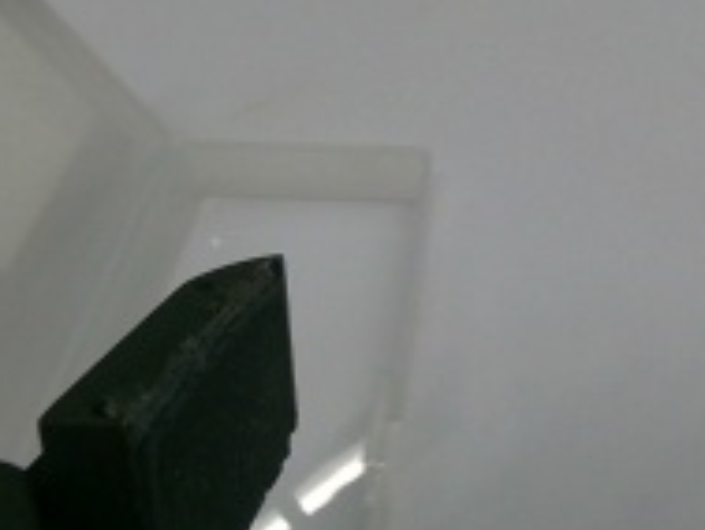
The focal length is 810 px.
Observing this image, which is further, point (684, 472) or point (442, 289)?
point (442, 289)

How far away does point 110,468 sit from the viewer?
7.1cm

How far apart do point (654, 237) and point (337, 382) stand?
0.099m

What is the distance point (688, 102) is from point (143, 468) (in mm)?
240

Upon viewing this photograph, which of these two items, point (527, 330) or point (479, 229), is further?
point (479, 229)

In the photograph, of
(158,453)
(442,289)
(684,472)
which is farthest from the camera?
(442,289)

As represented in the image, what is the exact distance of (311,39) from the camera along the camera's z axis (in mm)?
311

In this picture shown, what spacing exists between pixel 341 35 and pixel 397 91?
41mm

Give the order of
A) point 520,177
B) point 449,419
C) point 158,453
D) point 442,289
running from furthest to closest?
point 520,177, point 442,289, point 449,419, point 158,453

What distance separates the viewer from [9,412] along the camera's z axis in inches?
8.30

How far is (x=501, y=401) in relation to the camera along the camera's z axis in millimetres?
198

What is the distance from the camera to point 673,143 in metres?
0.247

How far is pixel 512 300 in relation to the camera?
218 mm

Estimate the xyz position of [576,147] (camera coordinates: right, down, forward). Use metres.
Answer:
(0.072, -0.038, 0.253)

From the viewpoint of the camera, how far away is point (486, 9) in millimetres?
311

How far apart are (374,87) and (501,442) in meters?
0.145

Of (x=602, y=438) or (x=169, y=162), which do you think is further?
(x=169, y=162)

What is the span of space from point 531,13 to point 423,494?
0.650ft

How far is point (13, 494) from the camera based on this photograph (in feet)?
0.229

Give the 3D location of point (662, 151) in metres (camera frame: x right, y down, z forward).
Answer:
(0.099, -0.037, 0.246)

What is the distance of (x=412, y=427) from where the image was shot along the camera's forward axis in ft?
0.650

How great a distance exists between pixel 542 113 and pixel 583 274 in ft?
0.234

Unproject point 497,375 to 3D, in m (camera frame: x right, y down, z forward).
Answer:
(0.037, 0.028, 0.203)
